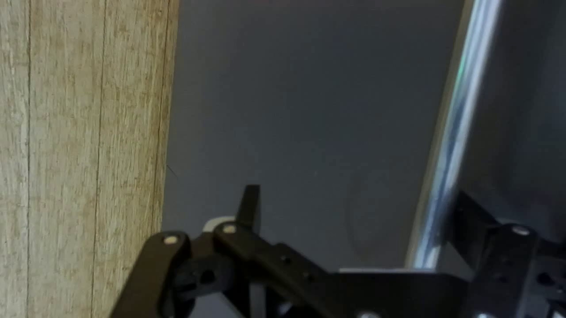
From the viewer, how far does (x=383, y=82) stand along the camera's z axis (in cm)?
21.4

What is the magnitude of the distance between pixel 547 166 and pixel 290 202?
209 mm

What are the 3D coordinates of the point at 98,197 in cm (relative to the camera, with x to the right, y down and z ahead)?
(-46.7, 9.4, 81.2)

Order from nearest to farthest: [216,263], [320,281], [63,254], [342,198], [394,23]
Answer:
1. [320,281]
2. [216,263]
3. [394,23]
4. [342,198]
5. [63,254]

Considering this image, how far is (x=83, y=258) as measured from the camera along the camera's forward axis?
82.4 cm

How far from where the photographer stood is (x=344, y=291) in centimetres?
7.6

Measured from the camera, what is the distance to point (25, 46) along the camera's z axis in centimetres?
68.2

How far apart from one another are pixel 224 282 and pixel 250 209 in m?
0.03

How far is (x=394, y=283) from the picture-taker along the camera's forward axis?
0.296ft

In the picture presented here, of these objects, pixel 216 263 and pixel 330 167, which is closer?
pixel 216 263

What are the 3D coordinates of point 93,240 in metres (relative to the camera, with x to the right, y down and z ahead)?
(-0.488, 0.206, 0.827)

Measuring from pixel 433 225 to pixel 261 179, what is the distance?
240 millimetres

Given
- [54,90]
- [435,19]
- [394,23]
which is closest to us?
[435,19]

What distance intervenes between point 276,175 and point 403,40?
7.15 inches

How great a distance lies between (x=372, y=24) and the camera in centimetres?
22.4

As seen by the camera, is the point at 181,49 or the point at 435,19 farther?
the point at 181,49

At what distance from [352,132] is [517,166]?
112mm

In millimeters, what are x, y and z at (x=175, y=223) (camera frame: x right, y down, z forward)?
(-254, 147, 748)

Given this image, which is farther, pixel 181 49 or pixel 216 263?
pixel 181 49

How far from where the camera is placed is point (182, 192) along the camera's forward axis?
0.69 metres

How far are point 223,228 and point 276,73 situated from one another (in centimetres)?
25.8

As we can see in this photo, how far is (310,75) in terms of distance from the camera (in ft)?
0.95

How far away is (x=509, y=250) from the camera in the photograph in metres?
0.10
